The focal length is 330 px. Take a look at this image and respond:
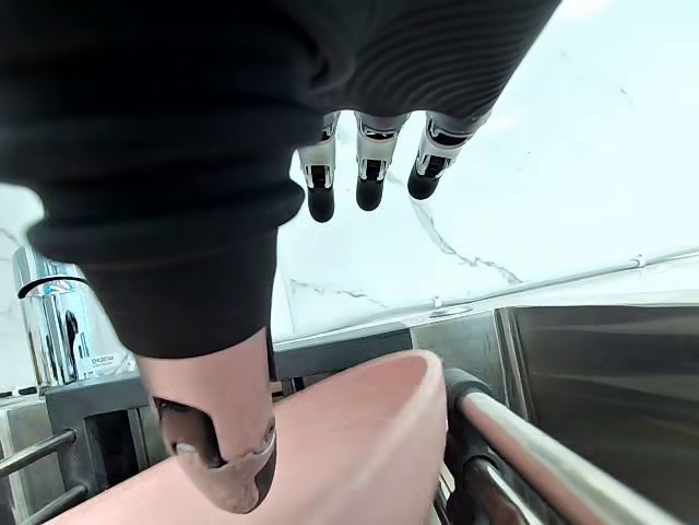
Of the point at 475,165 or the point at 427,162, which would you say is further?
the point at 475,165

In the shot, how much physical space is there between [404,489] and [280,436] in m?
0.062

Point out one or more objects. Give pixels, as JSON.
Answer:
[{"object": "pink cup", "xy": [362, 436]}]

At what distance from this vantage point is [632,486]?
5.80 inches

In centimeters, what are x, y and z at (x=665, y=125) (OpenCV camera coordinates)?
(38.2, -17.7, 38.0)

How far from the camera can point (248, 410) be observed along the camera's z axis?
0.069 metres

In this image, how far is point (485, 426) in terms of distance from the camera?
94mm

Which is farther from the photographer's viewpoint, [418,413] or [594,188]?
[594,188]

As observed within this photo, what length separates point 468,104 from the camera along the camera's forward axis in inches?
3.15

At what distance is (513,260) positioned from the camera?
36.6 centimetres

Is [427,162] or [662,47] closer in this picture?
[427,162]

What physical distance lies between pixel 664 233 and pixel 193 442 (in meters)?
0.494

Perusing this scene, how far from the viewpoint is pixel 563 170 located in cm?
37.8

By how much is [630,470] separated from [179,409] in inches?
7.79

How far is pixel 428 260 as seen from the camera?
14.65 inches

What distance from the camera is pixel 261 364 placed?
6.9cm

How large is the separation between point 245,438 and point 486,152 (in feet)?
1.347

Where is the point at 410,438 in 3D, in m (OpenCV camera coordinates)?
(0.021, 0.049, 0.099)
